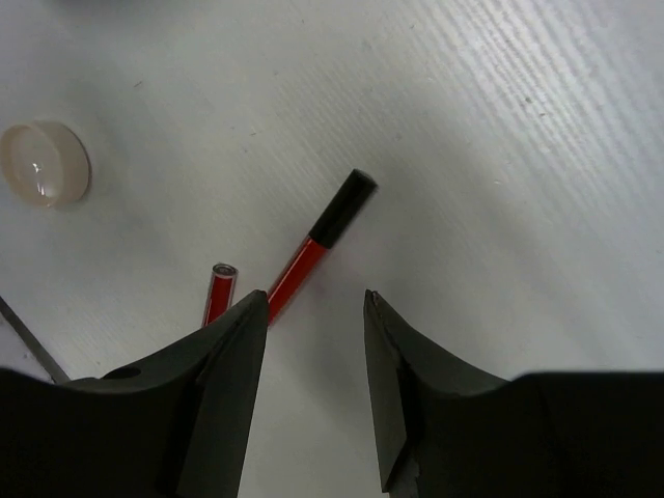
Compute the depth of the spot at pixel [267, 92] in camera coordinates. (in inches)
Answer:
Approx. 7.6 in.
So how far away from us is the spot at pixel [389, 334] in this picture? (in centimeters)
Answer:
Approx. 10.1 cm.
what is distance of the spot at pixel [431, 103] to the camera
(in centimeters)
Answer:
Approx. 17.3 cm.
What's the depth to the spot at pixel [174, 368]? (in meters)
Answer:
Approx. 0.078 m.
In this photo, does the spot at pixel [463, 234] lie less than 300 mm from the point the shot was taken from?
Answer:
Yes.
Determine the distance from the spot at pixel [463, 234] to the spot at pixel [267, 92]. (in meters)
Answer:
Approx. 0.113 m.
